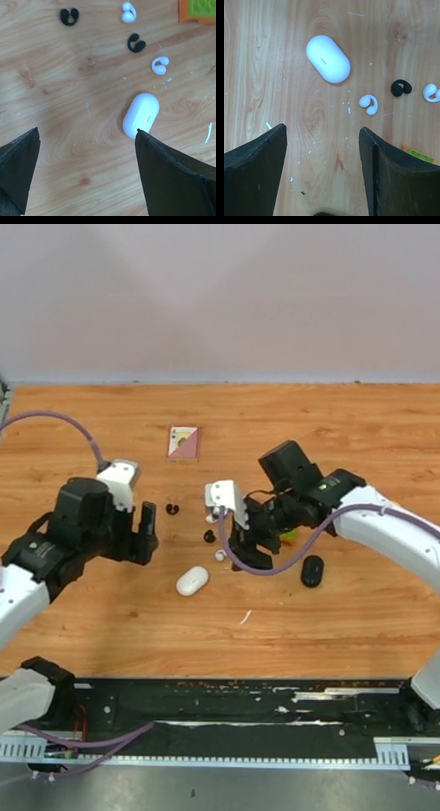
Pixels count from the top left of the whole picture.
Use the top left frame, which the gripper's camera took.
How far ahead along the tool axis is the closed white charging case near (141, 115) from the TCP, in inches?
3.2 in.
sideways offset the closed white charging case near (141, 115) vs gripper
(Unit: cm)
7.2 cm right.
